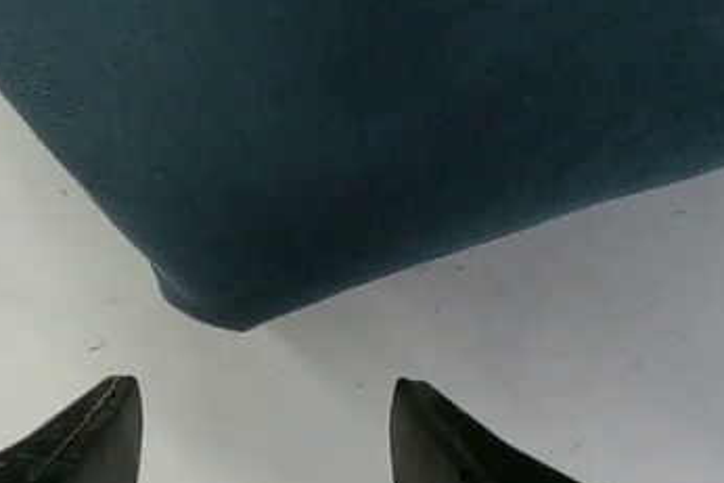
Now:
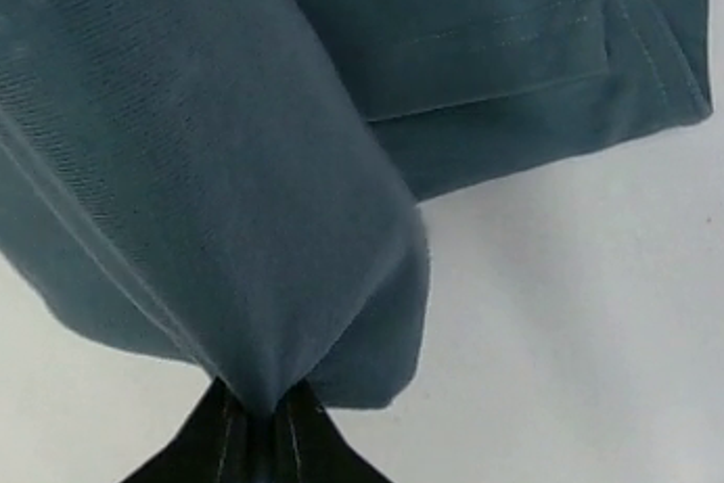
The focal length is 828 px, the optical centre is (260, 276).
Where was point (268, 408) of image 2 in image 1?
moved
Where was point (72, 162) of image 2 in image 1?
moved
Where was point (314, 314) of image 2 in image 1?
moved
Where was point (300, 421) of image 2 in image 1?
on the gripper
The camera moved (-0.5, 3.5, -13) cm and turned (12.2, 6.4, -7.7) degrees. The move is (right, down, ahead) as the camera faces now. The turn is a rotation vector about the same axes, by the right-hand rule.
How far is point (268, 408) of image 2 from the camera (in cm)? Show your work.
In image 1: it moved, so can't triangulate
Estimated depth ≈ 13.8 cm
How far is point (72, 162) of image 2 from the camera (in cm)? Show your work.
In image 1: it moved, so can't triangulate
Estimated depth ≈ 14.1 cm
